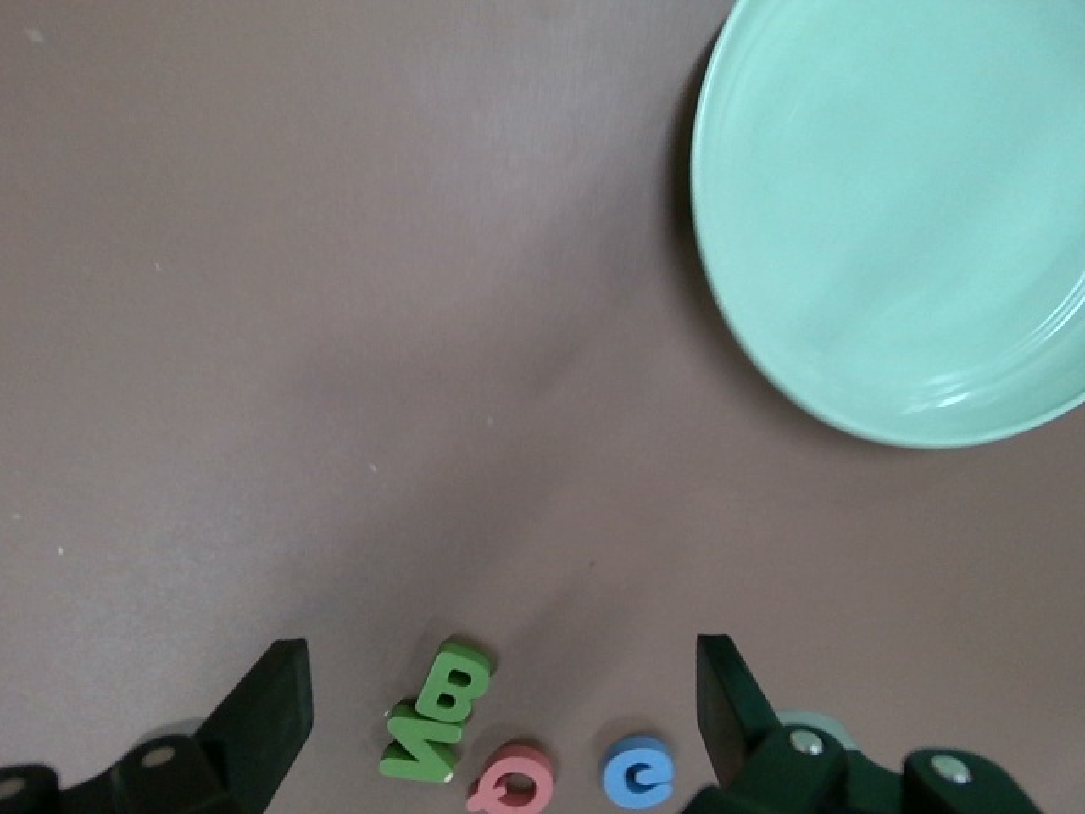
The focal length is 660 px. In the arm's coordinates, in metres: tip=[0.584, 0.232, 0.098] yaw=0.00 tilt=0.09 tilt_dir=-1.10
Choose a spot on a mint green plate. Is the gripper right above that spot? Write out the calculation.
Mint green plate: pixel (887, 173)
Where the gripper would land: (506, 508)
Error right in the image: about 0.146 m
Error up in the image: about 0.127 m
Image right, in the arm's axes = (cos(yaw), sin(yaw)) = (cos(0.00), sin(0.00)) = (1.000, 0.000)
Image up, in the arm's axes = (-sin(yaw), cos(yaw)) = (0.000, 1.000)
Move = error right * image right + error up * image up = 0.146 * (1.000, 0.000) + 0.127 * (0.000, 1.000) = (0.146, 0.127) m
New position = tip + move = (0.584, 0.232) + (0.146, 0.127) = (0.730, 0.359) m
Length of the move = sqrt(0.146^2 + 0.127^2) = 0.194 m
Lined up (within 0.02 m)? 0.194 >= 0.02, so no
